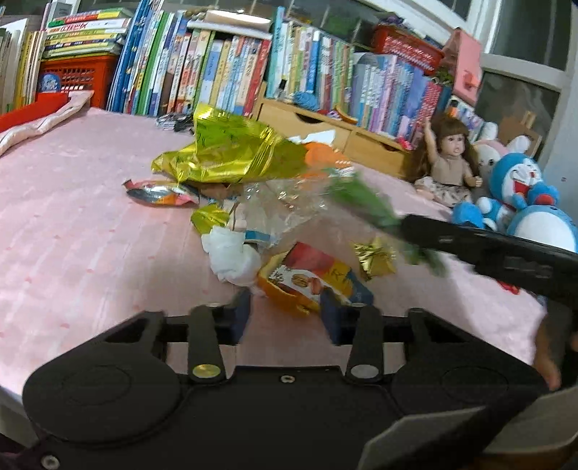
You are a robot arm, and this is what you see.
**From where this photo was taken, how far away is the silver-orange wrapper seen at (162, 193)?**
about 22.4 centimeters

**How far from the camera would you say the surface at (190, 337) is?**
about 7.4 centimeters

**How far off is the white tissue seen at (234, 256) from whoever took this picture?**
about 18.8 centimeters

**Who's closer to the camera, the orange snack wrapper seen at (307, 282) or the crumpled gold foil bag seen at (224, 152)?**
the orange snack wrapper

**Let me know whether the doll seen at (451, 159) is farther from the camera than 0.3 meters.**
yes

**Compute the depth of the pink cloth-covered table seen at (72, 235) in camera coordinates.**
about 16.9 centimeters

